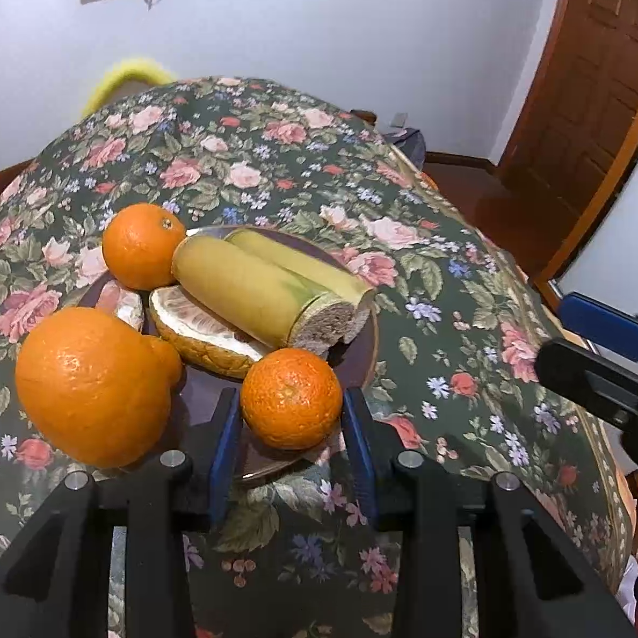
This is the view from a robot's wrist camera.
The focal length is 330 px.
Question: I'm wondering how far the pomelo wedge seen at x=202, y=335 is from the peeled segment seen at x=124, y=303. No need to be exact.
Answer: Around 65 mm

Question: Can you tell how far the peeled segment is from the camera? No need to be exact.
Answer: Around 185 mm

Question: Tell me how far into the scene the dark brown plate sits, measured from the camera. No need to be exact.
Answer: Around 172 mm

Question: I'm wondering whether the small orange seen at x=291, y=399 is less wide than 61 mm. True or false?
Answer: True

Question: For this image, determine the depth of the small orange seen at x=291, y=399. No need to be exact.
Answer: Around 104 mm

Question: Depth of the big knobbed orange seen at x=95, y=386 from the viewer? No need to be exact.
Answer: Around 90 mm

